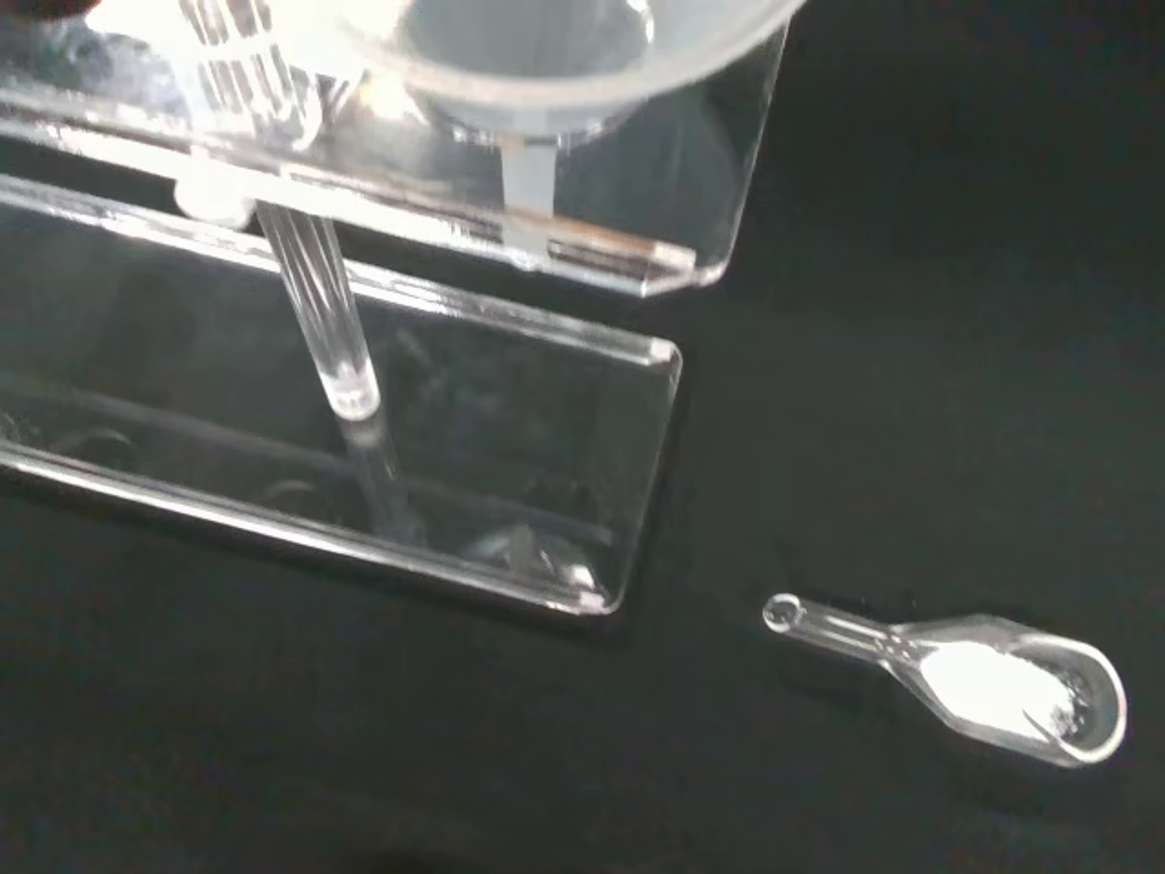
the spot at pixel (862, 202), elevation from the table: 0.0 inches.
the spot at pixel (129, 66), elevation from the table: 7.3 inches.
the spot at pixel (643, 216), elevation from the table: 7.2 inches.
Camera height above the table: 13.3 inches.
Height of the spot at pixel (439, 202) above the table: 7.1 inches.
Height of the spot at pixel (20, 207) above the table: 0.0 inches.
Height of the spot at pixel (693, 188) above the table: 7.2 inches.
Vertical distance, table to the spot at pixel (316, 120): 7.1 inches.
